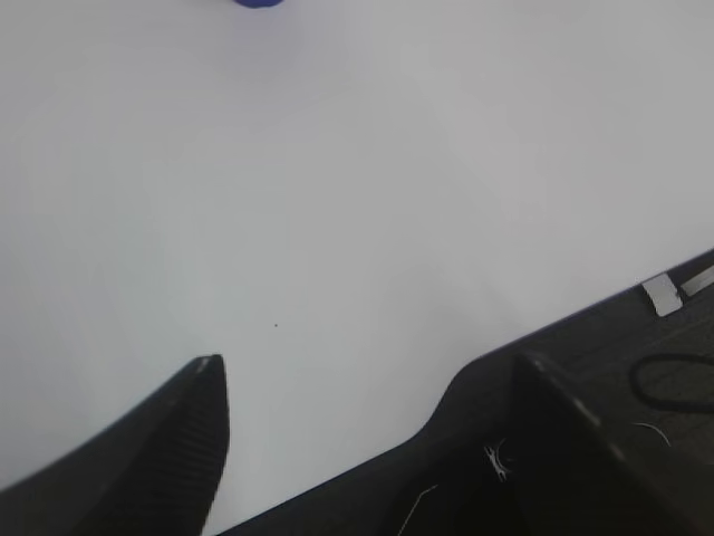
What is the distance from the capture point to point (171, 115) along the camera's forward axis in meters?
0.384

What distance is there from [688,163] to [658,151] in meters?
0.022

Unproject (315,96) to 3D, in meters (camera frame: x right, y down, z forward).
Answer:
(-0.030, -0.110, 0.395)

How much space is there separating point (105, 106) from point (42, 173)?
0.204 feet

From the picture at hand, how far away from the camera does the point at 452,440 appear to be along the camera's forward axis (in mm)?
316

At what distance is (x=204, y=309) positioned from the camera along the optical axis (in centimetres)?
33.6

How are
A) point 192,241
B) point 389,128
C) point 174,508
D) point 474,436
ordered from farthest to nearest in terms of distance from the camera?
point 389,128, point 192,241, point 474,436, point 174,508

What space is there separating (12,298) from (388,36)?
1.022ft

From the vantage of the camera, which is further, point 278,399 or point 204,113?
point 204,113

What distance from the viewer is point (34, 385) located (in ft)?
1.036

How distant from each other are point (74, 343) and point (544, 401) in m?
0.303

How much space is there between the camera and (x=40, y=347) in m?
0.323

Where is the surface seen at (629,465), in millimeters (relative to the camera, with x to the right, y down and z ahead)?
(38, 30, 76)

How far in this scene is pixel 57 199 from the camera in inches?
14.06

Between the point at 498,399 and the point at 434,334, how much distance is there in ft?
0.171

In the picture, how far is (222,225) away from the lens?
0.356m

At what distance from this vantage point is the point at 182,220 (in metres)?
0.356

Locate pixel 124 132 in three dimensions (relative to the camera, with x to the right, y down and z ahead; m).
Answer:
(-0.159, -0.080, 0.377)

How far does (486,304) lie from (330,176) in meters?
0.133

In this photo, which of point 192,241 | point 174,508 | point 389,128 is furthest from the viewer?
point 389,128

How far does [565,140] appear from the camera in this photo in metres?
0.393

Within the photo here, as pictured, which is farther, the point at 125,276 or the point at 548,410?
the point at 125,276

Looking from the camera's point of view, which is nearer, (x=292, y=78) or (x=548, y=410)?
(x=548, y=410)
